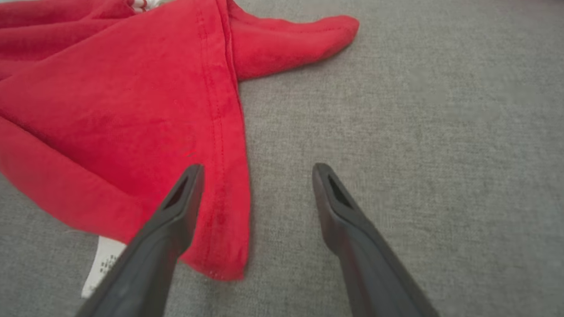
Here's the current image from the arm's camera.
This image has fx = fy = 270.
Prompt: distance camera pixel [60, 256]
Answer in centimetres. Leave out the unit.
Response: 12.4

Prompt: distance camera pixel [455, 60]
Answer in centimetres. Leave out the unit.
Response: 16.7

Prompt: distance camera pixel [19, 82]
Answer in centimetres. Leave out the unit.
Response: 15.6

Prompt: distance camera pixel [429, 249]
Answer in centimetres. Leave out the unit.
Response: 11.0

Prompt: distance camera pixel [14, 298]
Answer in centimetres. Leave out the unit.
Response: 11.4

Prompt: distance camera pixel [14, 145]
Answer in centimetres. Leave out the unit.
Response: 13.5

